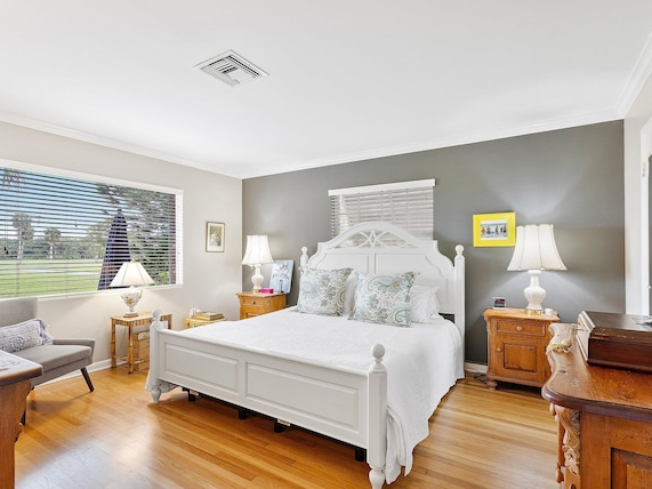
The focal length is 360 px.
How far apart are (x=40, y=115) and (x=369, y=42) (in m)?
2.98

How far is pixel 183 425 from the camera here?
101 inches

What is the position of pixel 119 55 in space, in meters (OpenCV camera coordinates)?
(-1.29, -1.18, 2.20)

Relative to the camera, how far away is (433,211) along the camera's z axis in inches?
157

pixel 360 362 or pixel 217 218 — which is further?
pixel 217 218

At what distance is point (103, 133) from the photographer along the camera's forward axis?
11.8 ft

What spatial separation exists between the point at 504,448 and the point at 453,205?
91.9 inches

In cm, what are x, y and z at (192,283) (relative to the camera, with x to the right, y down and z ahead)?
(-178, 52, 470)

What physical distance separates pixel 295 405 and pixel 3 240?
3020 millimetres

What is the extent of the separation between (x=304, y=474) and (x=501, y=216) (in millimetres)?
2910

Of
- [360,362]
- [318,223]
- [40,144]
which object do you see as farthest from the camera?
[318,223]

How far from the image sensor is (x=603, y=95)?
288 centimetres

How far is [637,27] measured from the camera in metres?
2.02

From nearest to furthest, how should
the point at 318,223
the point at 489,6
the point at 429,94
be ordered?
the point at 489,6, the point at 429,94, the point at 318,223

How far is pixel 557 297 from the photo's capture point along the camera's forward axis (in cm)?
338

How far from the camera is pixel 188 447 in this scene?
2291 millimetres

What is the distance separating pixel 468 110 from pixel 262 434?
3.06 meters

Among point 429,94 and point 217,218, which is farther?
point 217,218

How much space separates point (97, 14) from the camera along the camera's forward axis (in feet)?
6.00

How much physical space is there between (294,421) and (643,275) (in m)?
2.74

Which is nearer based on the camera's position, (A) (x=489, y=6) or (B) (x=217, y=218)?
(A) (x=489, y=6)

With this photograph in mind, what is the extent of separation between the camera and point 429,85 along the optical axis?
265 centimetres

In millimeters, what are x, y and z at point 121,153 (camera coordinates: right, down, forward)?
(-2304, -1021, 3968)
